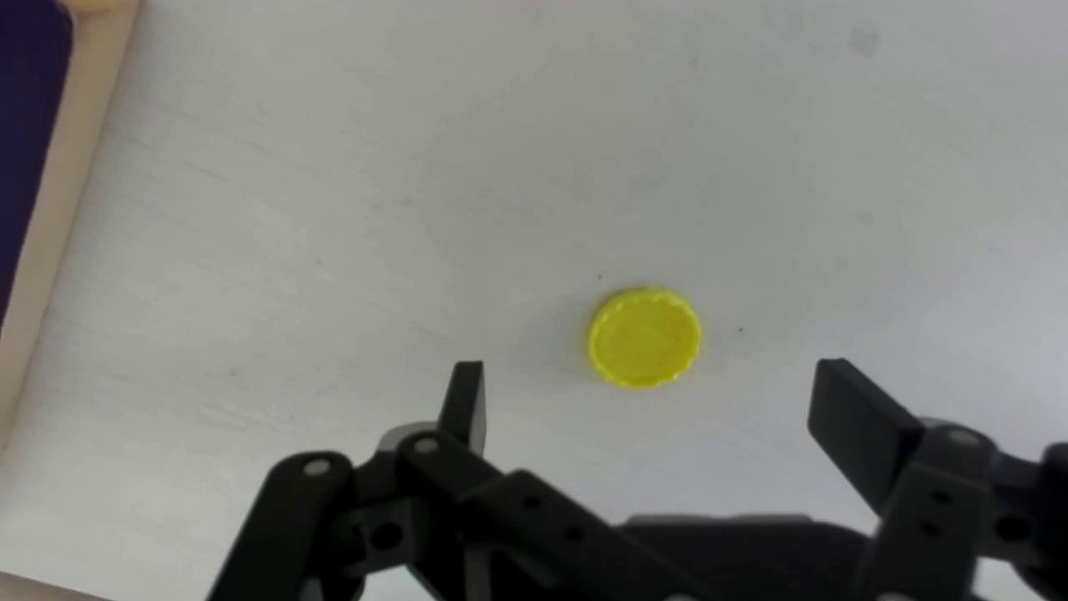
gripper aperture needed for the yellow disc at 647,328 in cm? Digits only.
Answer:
3.2
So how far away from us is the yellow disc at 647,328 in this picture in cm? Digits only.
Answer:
17.1
